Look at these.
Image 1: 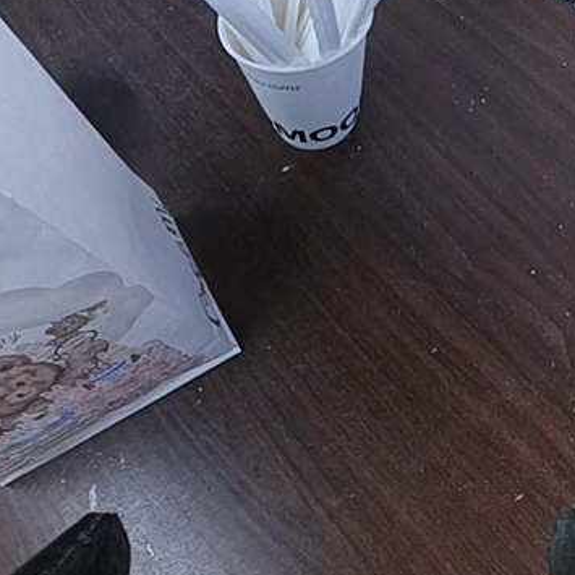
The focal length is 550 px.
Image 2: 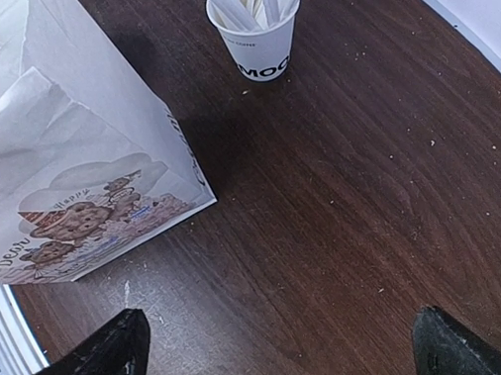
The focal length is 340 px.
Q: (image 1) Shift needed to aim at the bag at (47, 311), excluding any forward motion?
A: 10.0 cm to the left / 0.1 cm up.
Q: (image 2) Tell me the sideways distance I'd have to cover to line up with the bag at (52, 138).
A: 9.9 cm to the left.
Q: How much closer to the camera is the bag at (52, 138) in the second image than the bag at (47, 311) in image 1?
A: 4.8 cm.
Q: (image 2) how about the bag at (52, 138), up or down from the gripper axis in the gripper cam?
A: Up.
